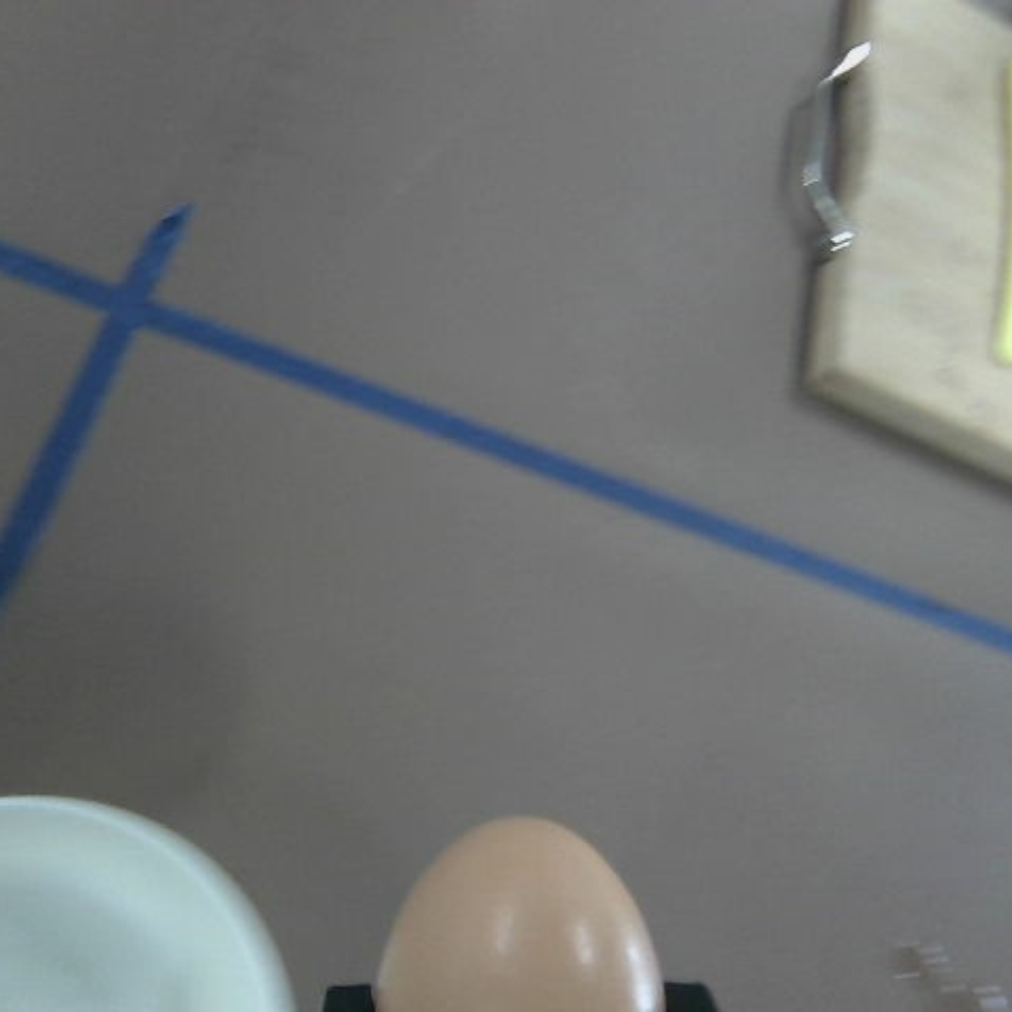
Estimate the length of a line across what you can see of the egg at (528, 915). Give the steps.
True size ≈ 4.0 cm
Edge pixels: (399, 915), (639, 915)
Apparent size = 639 − 399 = 240 px
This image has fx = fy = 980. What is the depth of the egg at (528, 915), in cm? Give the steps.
Depth = focal length × true size ÷ apparent size = 980 × 4.0 ÷ 240 = 16.3 cm
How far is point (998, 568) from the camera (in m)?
0.446
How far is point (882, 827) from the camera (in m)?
0.386
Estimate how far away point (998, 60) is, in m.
0.490
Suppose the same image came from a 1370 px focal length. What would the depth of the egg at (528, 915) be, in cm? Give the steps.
Depth = focal length × true size ÷ apparent size = 1370 × 4.0 ÷ 240 = 22.8 cm
